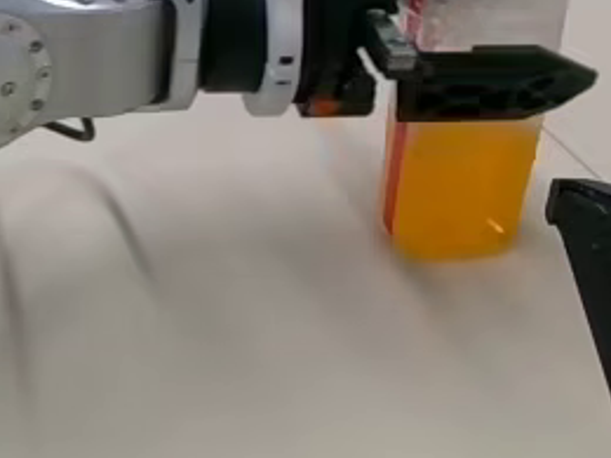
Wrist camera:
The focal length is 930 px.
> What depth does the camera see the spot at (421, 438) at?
about 0.35 m
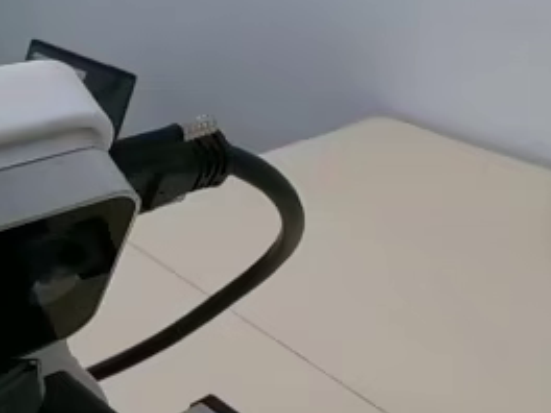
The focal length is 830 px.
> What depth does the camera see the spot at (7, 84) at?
about 0.12 m
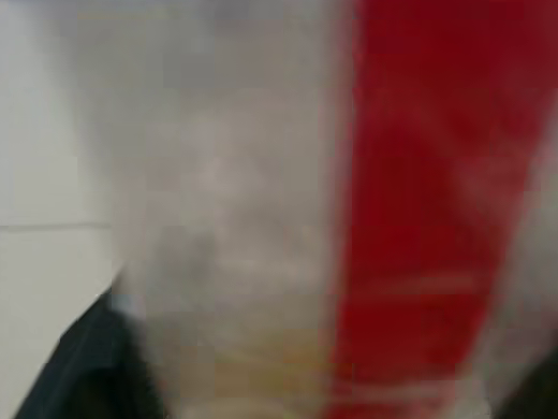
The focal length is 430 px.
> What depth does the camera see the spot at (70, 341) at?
about 0.06 m
